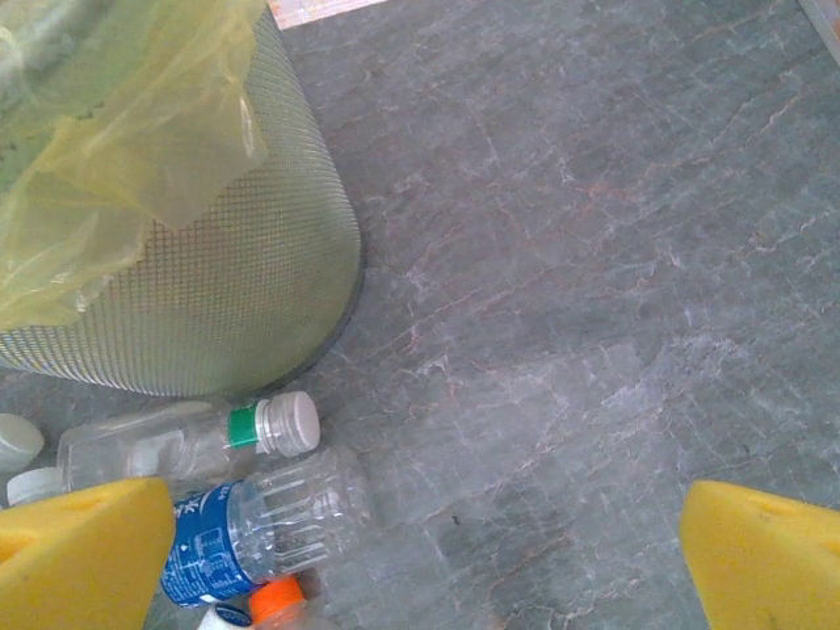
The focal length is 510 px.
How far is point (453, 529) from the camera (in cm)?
32.7
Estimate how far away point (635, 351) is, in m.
0.346
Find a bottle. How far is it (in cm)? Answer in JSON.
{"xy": [197, 440], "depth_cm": 32.8}
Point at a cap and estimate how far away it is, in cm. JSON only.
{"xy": [281, 593], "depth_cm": 30.4}
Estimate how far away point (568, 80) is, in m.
0.431
